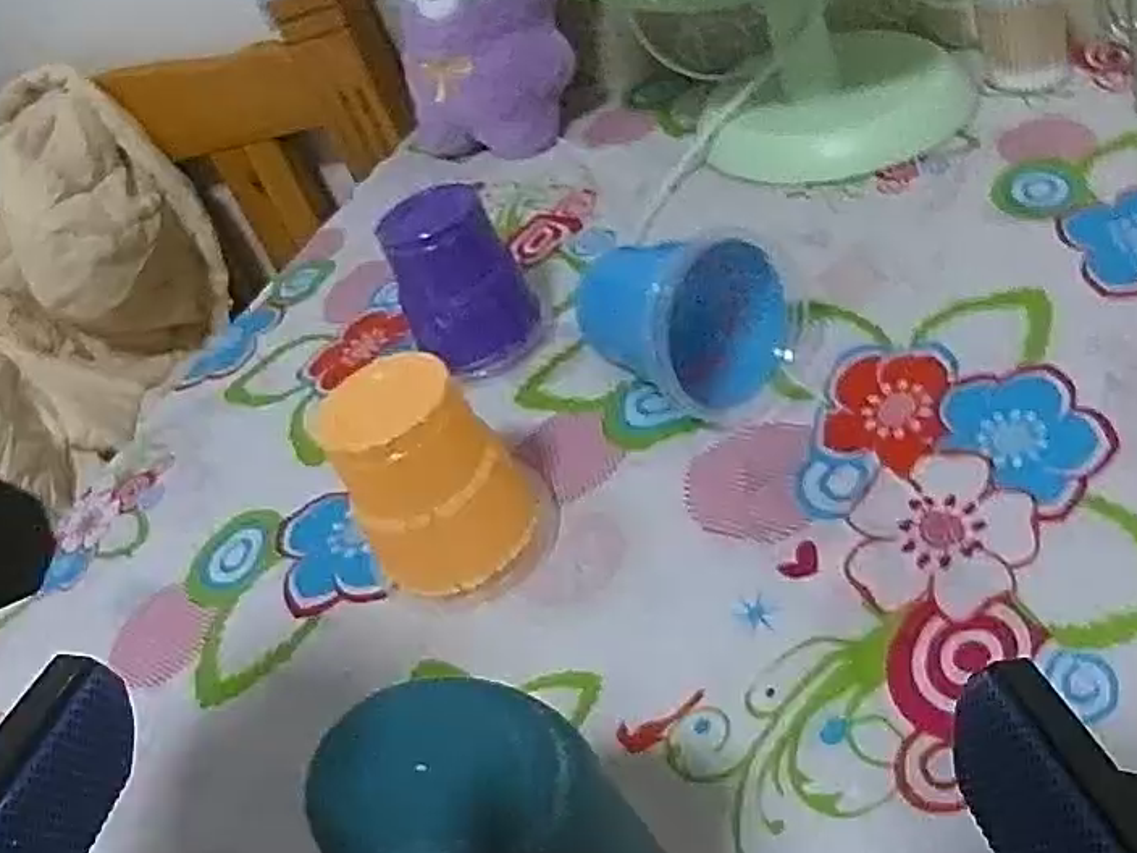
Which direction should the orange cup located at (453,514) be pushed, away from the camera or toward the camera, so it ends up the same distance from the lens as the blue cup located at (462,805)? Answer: Toward the camera
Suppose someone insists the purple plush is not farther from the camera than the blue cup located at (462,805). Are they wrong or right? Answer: Wrong
